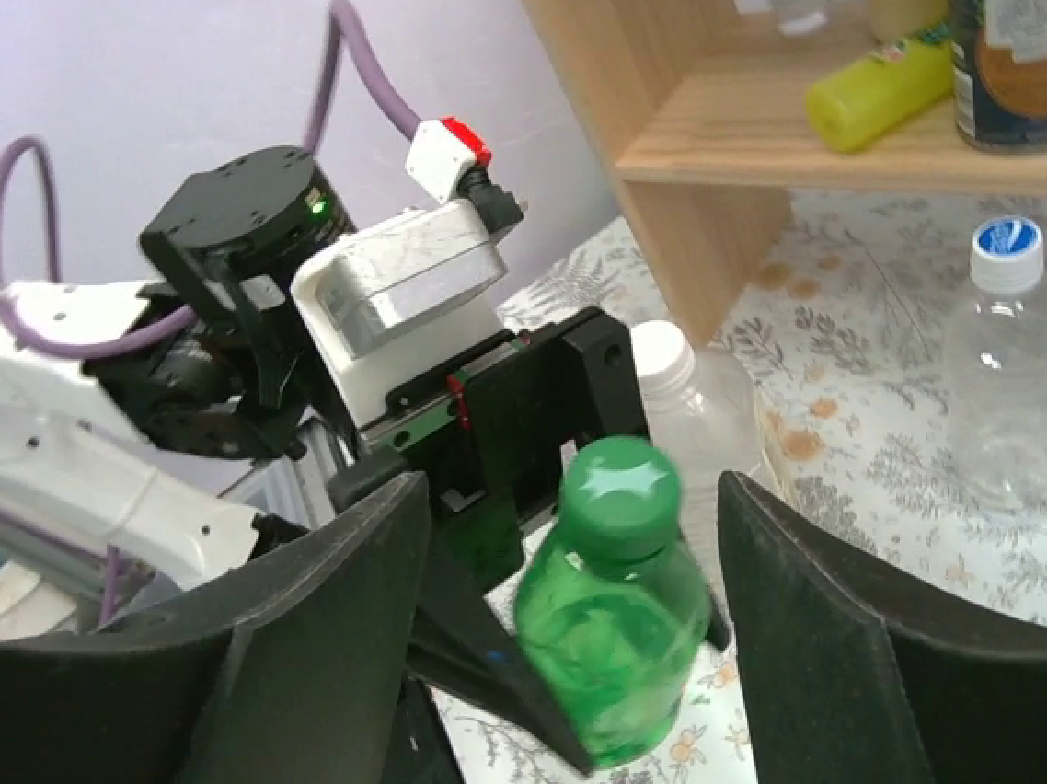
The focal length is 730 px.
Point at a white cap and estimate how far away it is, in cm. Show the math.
Location: (1009, 242)
Opposite edges: (1007, 218), (1007, 293)
Size in the image = 293 - 218 = 75 px
Real size ≈ 3.6 cm
Depth = focal length * real size / size in the image = 730 * 3.6 / 75 = 35.0 cm
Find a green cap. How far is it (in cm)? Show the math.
Location: (621, 484)
Opposite edges: (616, 558), (624, 437)
Size in the image = sqrt((624 - 616)^2 + (558 - 437)^2) = 121 px
Real size ≈ 3.1 cm
Depth = focal length * real size / size in the image = 730 * 3.1 / 121 = 18.7 cm
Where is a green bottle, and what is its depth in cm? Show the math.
Location: (611, 599)
Opposite edges: (527, 570), (705, 632)
Size in the image = sqrt((705 - 527)^2 + (632 - 570)^2) = 188 px
Real size ≈ 5.6 cm
Depth = focal length * real size / size in the image = 730 * 5.6 / 188 = 21.7 cm
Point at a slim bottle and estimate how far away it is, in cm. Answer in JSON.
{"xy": [1009, 350], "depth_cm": 36.3}
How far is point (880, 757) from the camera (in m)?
0.069
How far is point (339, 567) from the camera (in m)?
0.096
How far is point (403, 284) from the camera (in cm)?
18.3
